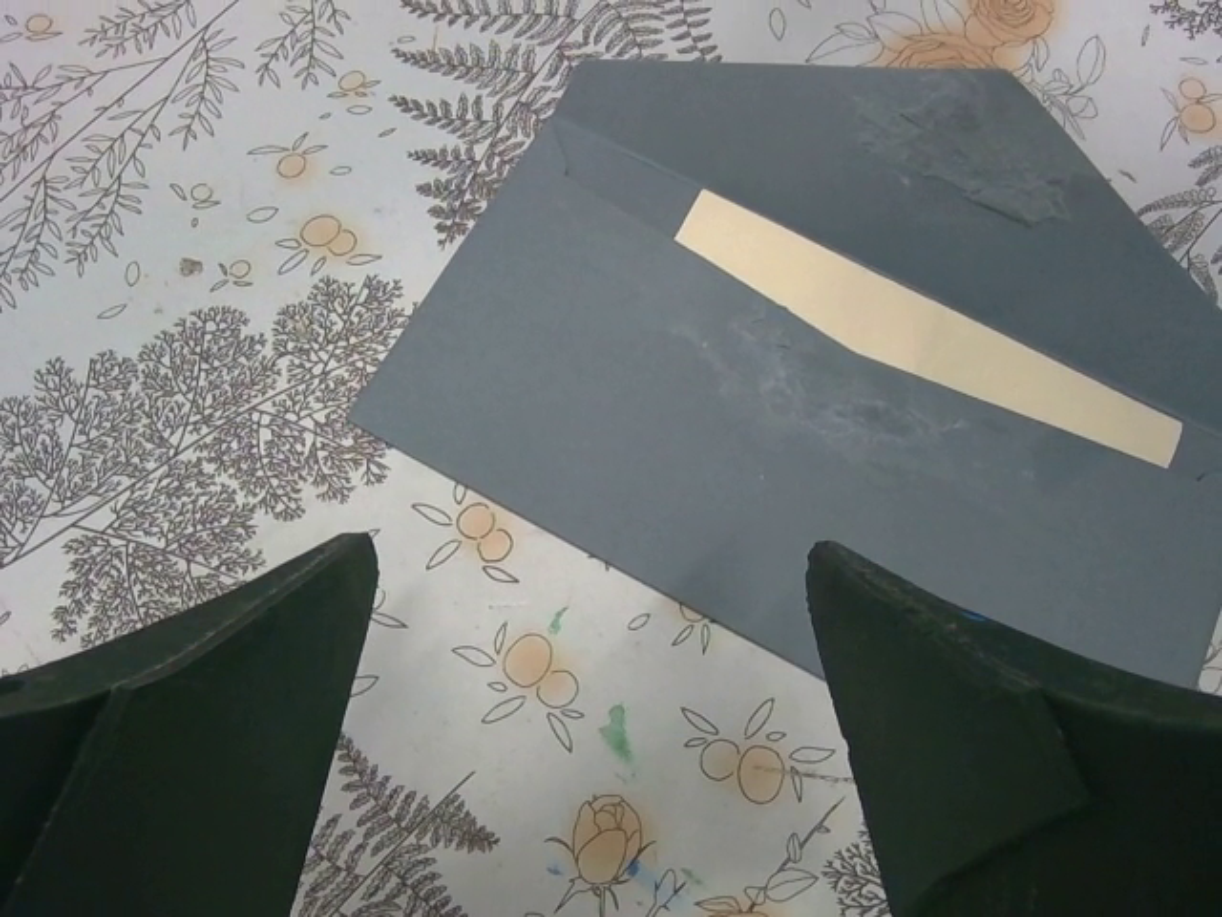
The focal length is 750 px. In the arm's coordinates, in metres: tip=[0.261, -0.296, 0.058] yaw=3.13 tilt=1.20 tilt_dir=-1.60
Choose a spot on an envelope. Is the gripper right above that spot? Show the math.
Envelope: at (608, 363)
Where the gripper would land: (582, 587)
Error right in the picture: about 0.005 m
Error up in the picture: about 0.059 m
Picture right, in the arm's axes = (cos(yaw), sin(yaw)) = (cos(3.13), sin(3.13)) = (-1.000, 0.012)
Picture up, in the arm's axes = (-sin(yaw), cos(yaw)) = (-0.012, -1.000)
Move = error right * picture right + error up * picture up = 0.005 * (-1.000, 0.012) + 0.059 * (-0.012, -1.000) = (-0.006, -0.059) m
Goal = tip + move = (0.261, -0.296) + (-0.006, -0.059) = (0.255, -0.355) m
Distance to move = sqrt((-0.006)^2 + (-0.059)^2) = 0.059 m
Lined up (within 0.02 m)? 0.059 >= 0.02, so no
